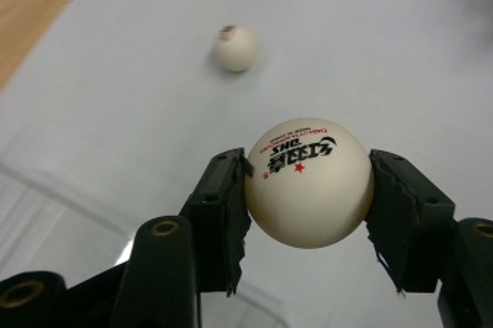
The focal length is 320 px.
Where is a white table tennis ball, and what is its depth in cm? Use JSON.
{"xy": [237, 45], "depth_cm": 27.0}
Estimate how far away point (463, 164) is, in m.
0.29
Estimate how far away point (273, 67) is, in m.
0.30
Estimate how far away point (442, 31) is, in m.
0.32
